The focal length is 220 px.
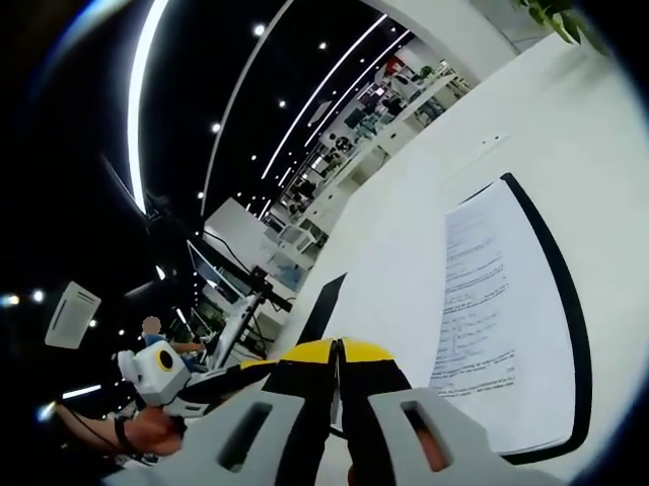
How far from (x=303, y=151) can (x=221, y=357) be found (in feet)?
18.964

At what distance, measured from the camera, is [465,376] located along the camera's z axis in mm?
116

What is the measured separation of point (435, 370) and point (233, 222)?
5005 millimetres

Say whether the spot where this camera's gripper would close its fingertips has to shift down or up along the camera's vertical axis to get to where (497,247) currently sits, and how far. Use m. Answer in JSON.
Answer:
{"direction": "up", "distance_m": 0.062}

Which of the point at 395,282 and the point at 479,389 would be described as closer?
the point at 479,389

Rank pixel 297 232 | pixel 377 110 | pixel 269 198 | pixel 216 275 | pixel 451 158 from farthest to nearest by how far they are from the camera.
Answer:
pixel 269 198 → pixel 377 110 → pixel 297 232 → pixel 216 275 → pixel 451 158

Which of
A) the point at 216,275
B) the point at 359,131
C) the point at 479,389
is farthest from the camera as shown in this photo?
the point at 359,131

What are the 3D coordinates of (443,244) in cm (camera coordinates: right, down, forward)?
(14.4, -0.5, 25.1)

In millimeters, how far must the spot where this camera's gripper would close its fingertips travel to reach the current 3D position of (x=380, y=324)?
148

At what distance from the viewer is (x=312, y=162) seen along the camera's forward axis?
527.3 centimetres

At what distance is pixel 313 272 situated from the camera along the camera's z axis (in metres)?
0.741

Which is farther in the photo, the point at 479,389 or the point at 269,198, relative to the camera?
the point at 269,198

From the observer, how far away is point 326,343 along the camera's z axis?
10.0 cm

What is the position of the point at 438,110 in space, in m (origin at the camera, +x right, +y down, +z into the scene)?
(2.133, -2.762, 3.276)

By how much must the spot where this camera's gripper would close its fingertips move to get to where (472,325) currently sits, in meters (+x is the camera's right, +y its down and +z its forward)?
(0.114, 0.004, 0.019)

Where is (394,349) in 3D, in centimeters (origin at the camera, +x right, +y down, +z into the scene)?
(6.7, 10.9, 20.5)

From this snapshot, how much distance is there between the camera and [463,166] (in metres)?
0.333

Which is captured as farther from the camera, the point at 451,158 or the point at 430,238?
the point at 451,158

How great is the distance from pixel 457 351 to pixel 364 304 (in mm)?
196

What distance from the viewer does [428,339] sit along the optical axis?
0.177m

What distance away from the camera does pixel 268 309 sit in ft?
6.199

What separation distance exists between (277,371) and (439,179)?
1.464ft

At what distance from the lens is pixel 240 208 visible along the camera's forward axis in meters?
4.762

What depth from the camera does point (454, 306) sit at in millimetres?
176

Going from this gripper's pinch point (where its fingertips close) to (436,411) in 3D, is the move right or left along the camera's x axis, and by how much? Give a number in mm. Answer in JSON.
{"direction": "right", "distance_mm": 27}

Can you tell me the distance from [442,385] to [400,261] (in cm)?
21.2

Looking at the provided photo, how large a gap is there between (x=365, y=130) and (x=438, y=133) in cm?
481.8
